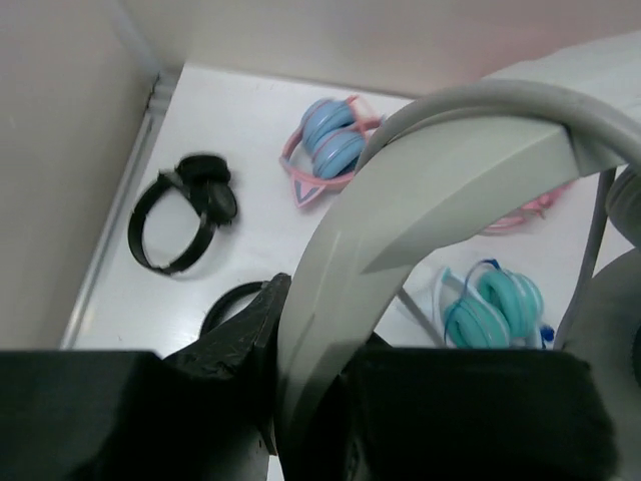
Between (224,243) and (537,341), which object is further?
(224,243)

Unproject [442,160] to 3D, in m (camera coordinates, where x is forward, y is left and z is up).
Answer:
(0.072, -0.022, 0.015)

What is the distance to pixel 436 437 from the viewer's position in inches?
1.40

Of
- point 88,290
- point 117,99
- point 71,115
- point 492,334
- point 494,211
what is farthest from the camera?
point 117,99

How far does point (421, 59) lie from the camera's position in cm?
55.6

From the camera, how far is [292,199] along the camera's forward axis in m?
0.59

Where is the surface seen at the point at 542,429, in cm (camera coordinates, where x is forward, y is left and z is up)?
(3.5, -2.0, -1.7)

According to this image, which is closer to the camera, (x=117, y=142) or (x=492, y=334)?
(x=492, y=334)

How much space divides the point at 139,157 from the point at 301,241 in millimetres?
302

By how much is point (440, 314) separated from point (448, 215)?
0.45 m

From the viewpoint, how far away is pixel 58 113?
0.49 metres

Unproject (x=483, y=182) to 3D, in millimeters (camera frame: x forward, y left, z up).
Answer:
(67, -28, 10)

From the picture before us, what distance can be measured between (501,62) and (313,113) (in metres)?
0.26

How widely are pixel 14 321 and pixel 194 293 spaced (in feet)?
0.71

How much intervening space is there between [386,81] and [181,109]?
330mm

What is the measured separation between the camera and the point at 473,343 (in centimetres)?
46.1

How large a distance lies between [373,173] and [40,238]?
0.56 metres

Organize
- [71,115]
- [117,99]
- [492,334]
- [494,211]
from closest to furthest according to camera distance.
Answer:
[494,211] → [492,334] → [71,115] → [117,99]

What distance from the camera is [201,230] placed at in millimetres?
503

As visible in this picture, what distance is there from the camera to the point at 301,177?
0.55 meters

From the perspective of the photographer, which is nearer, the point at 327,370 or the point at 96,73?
the point at 327,370

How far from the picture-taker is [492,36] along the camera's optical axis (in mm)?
494

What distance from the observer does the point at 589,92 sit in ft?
0.21
